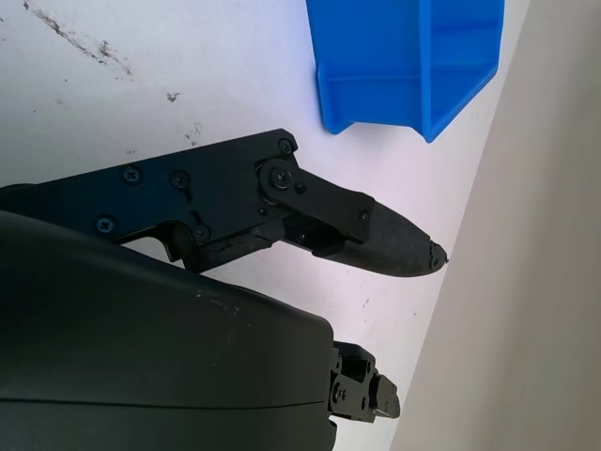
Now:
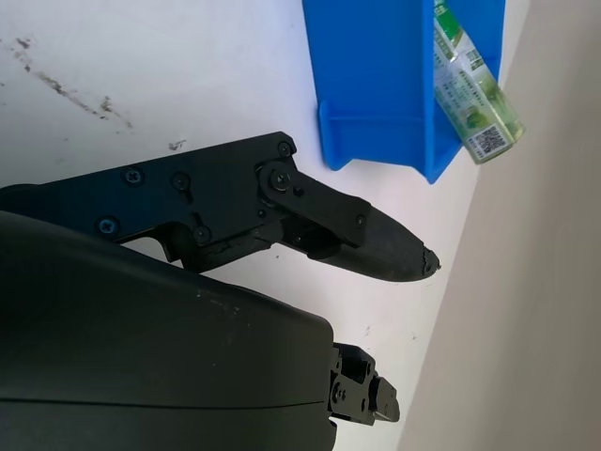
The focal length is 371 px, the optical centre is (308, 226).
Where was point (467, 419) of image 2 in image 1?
[465, 393]
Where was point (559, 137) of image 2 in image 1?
[563, 114]
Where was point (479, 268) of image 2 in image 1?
[480, 245]
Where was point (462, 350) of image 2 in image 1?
[462, 326]
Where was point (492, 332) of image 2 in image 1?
[492, 308]
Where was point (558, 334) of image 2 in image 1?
[557, 309]
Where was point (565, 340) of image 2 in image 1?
[564, 316]
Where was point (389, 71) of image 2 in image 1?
[386, 28]
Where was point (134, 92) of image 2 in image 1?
[133, 39]
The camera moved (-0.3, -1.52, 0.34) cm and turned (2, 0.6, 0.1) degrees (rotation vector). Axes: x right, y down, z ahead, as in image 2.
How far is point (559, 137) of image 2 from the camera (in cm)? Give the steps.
Match in image 1: (563, 114)
Lens distortion: small
Without the rotation = (563, 114) rotated by (-2, -0.6, -0.1) degrees = (555, 128)
Parallax in y = 128 − 137 = -9 px, too small to triangulate
Depth ≈ 55.2 cm
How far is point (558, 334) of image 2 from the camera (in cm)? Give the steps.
Match in image 1: (557, 309)
Lens distortion: small
Without the rotation = (557, 309) rotated by (-2, -0.6, -0.1) degrees = (554, 322)
Parallax in y = 322 − 334 = -12 px
Pixels from centre = 322 − 226 = 96 px
Depth = (focal length × move down − pixels from centre × move ahead) / parallax = (371 × (-1.52) − 96 × 0.34) / (-12) = (-563.92 − 32.64) / (-12) = -596.56 / (-12) = 49.7 cm
